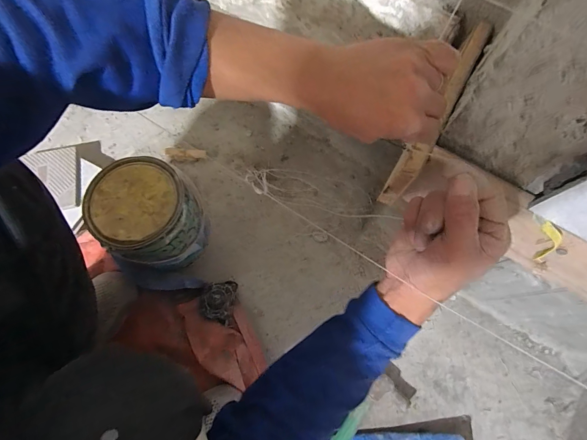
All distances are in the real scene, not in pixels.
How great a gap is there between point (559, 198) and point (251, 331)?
0.532 meters

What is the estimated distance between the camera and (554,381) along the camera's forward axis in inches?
23.55

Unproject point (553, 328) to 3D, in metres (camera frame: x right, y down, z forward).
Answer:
(0.454, 0.191, 0.551)

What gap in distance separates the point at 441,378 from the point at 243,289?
430 mm

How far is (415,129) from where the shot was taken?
0.799ft

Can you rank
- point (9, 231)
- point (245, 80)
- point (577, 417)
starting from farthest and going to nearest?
point (577, 417) > point (9, 231) > point (245, 80)

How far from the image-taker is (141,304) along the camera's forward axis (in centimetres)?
60.8

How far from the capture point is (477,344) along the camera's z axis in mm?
618

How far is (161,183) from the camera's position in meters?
0.538

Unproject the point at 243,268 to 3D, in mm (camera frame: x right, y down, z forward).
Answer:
(-108, 105, 677)

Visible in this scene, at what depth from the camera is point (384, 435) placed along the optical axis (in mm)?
562

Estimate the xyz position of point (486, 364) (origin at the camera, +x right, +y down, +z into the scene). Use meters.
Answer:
(0.379, 0.285, 0.615)

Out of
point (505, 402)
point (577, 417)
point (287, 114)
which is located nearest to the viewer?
point (577, 417)

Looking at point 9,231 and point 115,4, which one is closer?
point 115,4

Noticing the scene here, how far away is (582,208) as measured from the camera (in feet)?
0.897

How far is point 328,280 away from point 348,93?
0.496 metres

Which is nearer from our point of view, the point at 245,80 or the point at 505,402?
the point at 245,80

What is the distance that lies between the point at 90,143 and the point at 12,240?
51.9cm

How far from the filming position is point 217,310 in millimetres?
606

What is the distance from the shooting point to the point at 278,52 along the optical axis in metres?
0.240

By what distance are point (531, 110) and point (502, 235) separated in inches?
4.16

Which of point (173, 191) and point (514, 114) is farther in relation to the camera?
point (173, 191)

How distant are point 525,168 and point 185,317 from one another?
23.02 inches
